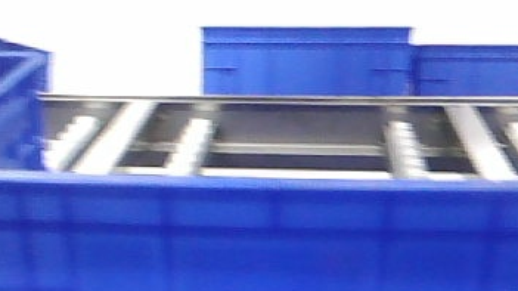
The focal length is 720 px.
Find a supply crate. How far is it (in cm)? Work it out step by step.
Location: (248, 61)
Opposite edges: (204, 62), (409, 62)
Span in the image = 409 - 204 = 205 px
Physical span ~ 35.5 cm
Distance from the camera = focal length * physical span / span in the image = 720 * 35.5 / 205 = 124.7 cm
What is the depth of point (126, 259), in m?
0.46
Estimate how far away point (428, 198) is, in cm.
42.5
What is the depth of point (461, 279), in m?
0.45
